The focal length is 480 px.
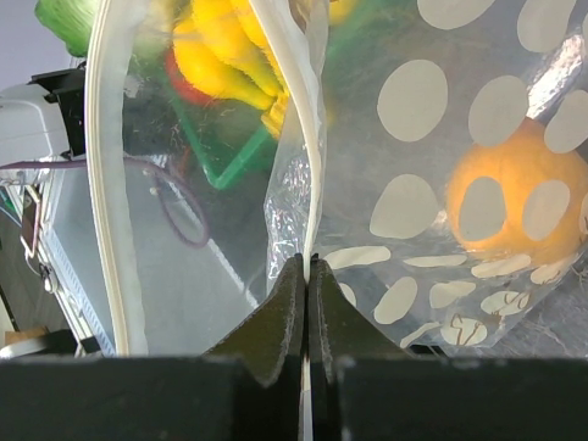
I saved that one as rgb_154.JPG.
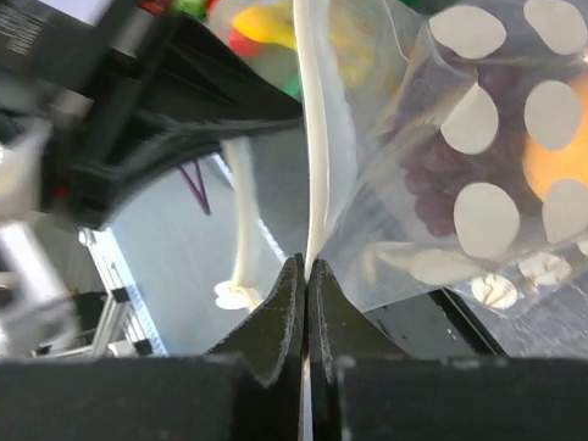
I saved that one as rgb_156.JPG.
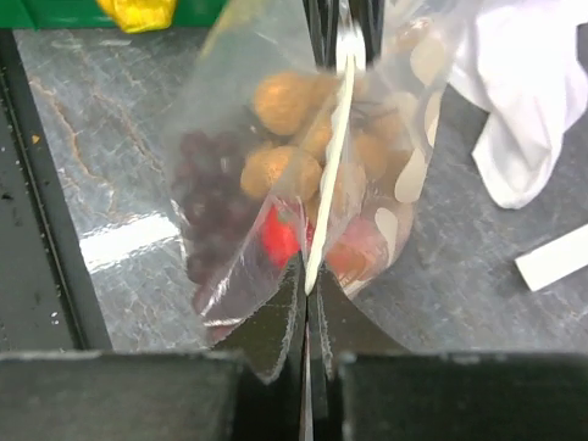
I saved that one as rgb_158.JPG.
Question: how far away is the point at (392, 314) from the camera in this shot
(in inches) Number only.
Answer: 14.5

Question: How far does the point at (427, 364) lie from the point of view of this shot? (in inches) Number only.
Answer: 1.3

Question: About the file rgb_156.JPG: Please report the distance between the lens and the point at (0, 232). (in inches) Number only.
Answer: 6.4

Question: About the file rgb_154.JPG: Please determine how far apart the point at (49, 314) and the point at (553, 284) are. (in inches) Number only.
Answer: 147.1

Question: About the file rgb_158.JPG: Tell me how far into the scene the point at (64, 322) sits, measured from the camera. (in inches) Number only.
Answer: 13.1

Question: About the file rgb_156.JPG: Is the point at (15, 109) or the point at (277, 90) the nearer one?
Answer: point at (15, 109)

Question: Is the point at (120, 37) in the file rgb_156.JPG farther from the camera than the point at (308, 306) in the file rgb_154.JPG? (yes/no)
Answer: Yes

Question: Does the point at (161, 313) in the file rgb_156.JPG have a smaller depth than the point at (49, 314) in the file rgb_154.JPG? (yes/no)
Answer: Yes

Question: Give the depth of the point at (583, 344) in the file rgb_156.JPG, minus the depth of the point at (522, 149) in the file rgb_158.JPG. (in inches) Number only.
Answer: -3.9

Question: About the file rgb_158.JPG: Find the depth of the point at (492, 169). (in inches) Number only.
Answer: 16.4

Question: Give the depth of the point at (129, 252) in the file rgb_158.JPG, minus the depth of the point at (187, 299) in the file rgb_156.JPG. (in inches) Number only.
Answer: -13.7

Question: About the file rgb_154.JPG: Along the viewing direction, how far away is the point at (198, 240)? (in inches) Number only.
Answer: 21.7

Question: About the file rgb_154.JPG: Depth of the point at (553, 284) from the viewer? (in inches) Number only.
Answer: 11.2

